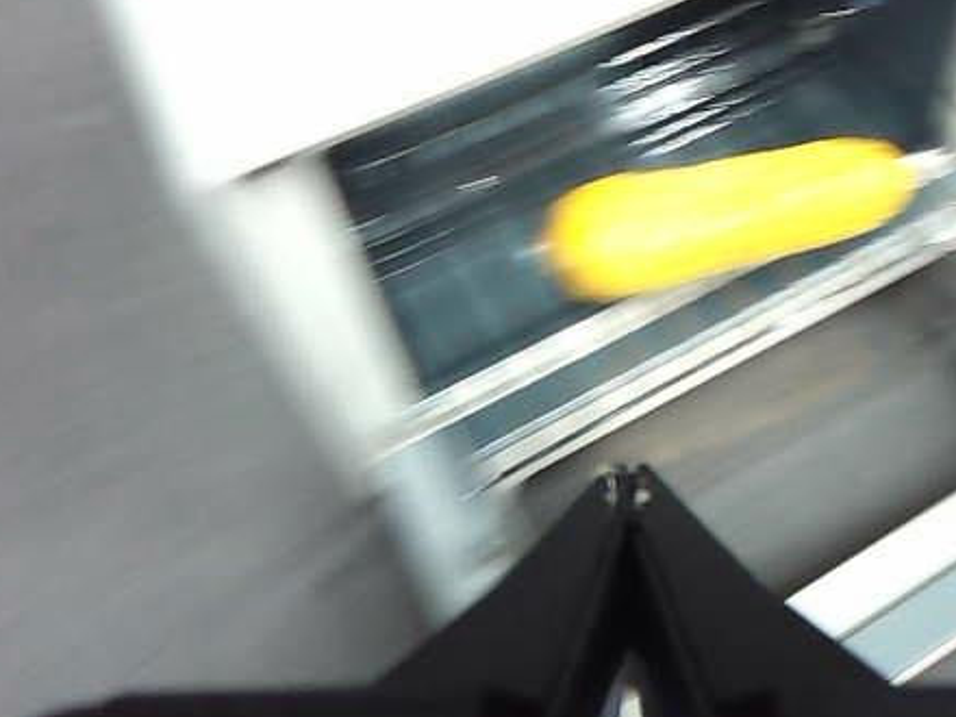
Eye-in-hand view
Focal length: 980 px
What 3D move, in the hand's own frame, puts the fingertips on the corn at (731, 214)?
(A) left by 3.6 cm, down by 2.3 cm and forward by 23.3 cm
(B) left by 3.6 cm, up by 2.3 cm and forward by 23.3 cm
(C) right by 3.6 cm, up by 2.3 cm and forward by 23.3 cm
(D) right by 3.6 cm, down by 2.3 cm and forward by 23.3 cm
D
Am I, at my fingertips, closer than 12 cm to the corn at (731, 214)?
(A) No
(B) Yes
A
